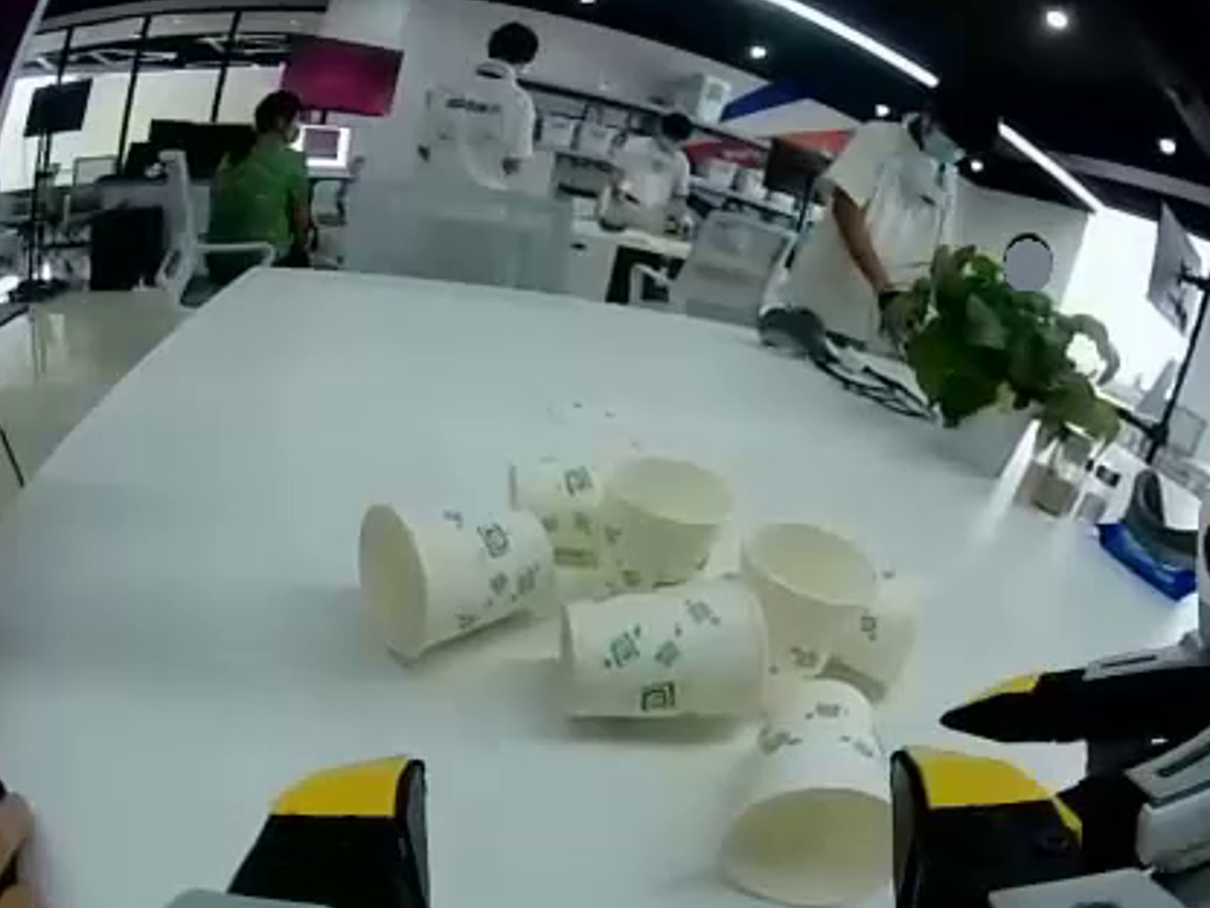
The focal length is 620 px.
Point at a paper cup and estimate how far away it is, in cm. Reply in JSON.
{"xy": [443, 577], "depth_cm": 26.5}
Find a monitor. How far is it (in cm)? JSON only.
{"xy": [338, 77], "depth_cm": 183.3}
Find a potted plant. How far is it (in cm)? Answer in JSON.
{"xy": [984, 344], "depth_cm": 75.7}
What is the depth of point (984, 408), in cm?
83.2
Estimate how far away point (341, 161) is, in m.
2.059
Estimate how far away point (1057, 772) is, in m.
0.293
